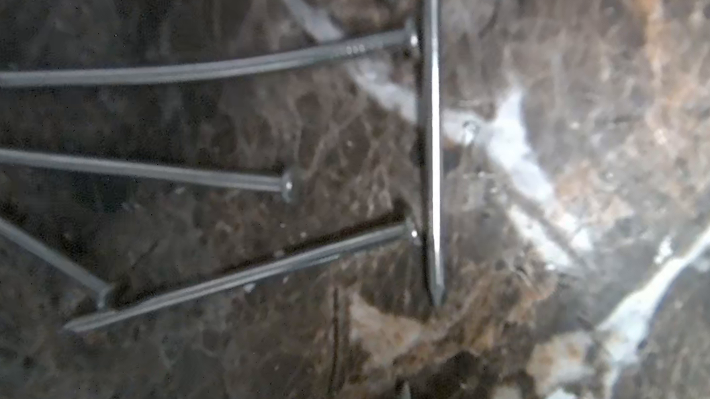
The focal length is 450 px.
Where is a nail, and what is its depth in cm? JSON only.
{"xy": [400, 229], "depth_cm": 8.1}
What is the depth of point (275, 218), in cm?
8.2
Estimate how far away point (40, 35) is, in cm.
7.6
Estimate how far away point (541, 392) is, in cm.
8.9
